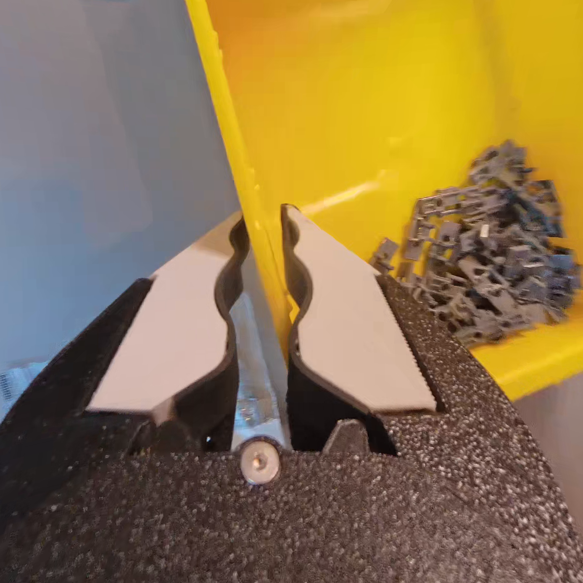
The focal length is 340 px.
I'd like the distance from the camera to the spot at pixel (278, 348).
0.217 m

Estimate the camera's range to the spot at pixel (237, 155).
0.098 m

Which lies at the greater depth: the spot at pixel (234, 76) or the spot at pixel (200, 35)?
The spot at pixel (234, 76)

